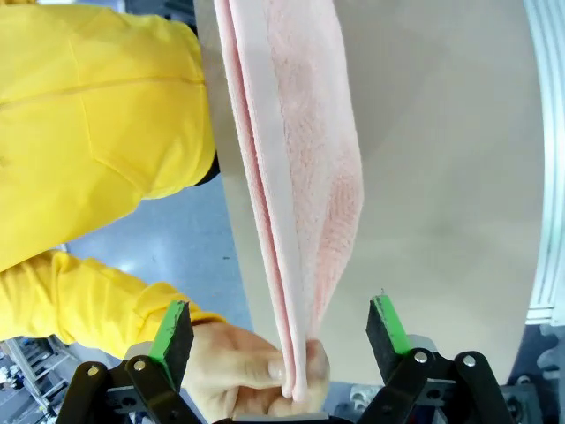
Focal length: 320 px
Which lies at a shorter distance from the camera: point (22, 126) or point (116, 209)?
Point (22, 126)
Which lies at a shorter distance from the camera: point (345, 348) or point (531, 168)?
Point (531, 168)
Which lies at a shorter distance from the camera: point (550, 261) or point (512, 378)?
Point (550, 261)
